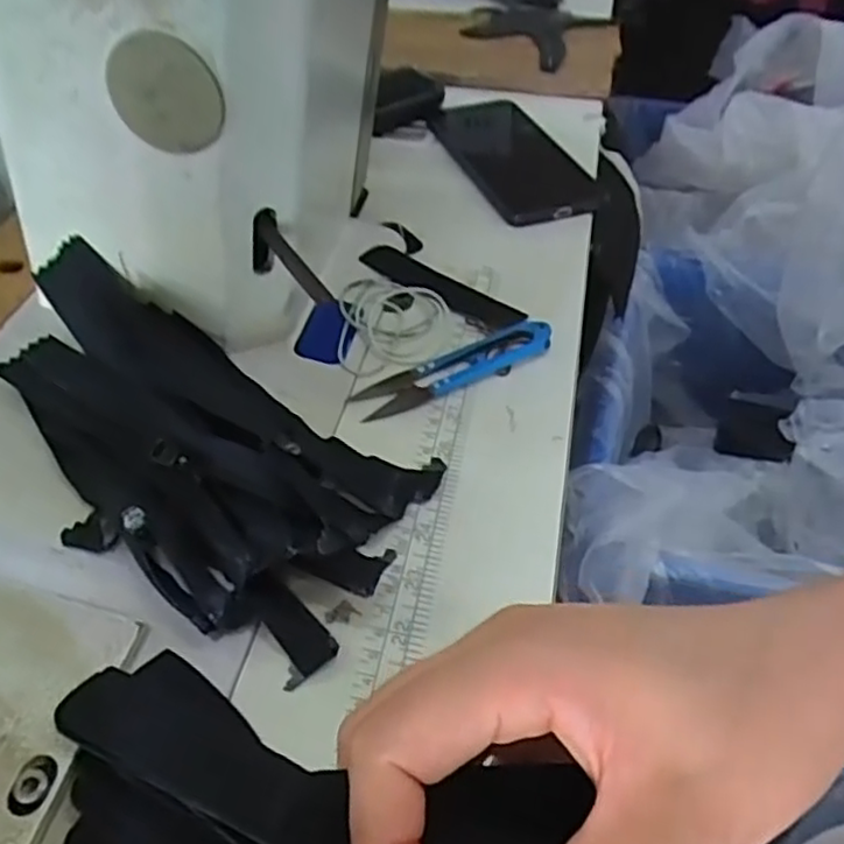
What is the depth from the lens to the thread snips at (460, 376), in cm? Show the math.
Edges: (352, 403), (546, 322)
Physical size across the view ~ 11.1 cm
Size in pixels = sqrt((546 - 352)**2 + (403 - 322)**2) = 210 px
Focal length ~ 760 px
Depth = focal length * physical size / size in pixels = 760 * 11.1 / 210 = 40.2 cm
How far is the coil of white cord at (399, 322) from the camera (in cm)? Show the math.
Edges: (341, 308), (446, 308)
Physical size across the view ~ 6.0 cm
Size in pixels = 446 - 341 = 105 px
Depth = focal length * physical size / size in pixels = 760 * 6.0 / 105 = 43.4 cm
